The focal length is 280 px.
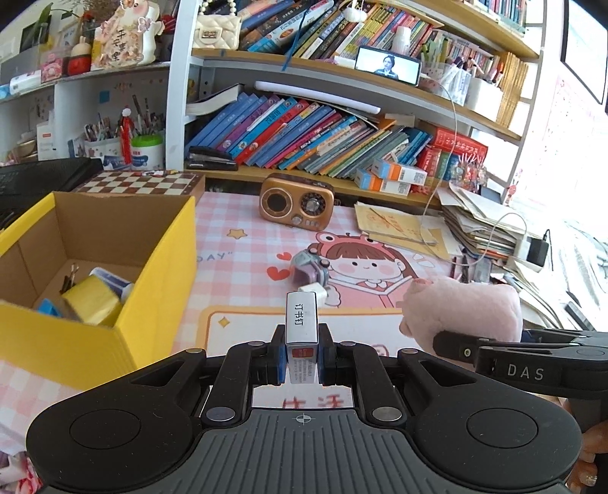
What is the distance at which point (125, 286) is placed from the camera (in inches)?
11.28

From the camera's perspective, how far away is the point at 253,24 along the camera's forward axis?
47.0cm

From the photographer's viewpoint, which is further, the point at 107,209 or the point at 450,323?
the point at 107,209

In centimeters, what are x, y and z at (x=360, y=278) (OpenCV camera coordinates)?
(8.9, 2.4, 44.7)

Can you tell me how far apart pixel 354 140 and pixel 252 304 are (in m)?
0.531

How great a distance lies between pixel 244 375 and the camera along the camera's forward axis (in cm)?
7.6

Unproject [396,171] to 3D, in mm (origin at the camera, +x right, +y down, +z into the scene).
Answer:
(235, -235, 674)

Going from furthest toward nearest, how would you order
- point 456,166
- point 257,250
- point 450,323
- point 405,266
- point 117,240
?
point 456,166, point 405,266, point 257,250, point 117,240, point 450,323

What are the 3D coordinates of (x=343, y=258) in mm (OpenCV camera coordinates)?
(67, -8, 488)

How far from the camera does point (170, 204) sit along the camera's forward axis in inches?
12.46

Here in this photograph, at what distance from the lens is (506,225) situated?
56.0 cm

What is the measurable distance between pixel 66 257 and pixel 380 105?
32.47 inches

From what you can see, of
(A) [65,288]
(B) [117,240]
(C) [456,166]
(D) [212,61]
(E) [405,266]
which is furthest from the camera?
(C) [456,166]

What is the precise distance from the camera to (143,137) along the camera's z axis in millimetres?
615

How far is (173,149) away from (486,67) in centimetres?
84.2

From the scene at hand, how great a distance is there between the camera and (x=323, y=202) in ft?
1.670

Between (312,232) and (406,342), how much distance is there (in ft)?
0.924

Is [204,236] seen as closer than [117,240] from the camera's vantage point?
No

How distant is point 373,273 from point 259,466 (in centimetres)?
43.9

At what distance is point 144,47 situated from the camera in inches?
15.66

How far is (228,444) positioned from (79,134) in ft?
3.238

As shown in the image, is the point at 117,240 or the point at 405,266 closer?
the point at 117,240

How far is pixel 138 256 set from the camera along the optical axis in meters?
0.354
